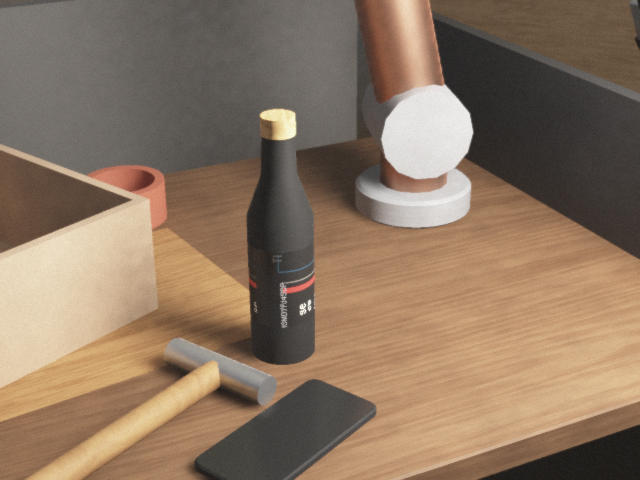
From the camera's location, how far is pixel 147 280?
105.7cm

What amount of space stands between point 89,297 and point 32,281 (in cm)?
7.1

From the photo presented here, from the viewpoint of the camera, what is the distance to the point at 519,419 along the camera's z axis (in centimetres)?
90.2

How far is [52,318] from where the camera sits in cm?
97.5

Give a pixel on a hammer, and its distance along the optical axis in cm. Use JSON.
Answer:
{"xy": [162, 408], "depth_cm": 88.2}

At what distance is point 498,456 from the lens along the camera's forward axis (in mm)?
874

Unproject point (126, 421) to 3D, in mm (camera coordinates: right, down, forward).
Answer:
(-156, 146, 859)

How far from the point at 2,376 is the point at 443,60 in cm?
76.8

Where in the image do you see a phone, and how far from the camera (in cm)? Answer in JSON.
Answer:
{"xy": [287, 435], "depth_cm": 87.0}

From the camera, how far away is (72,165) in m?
1.578

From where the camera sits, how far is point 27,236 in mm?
1176

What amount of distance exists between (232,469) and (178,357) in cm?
15.8

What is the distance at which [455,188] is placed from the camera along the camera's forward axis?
4.156ft

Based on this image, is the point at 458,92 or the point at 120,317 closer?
the point at 120,317

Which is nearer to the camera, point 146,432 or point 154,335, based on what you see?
point 146,432

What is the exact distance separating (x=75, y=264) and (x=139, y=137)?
656 mm

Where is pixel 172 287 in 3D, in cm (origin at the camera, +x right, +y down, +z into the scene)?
(-15.5, 5.0, 112.0)

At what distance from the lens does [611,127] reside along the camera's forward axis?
1.170 metres
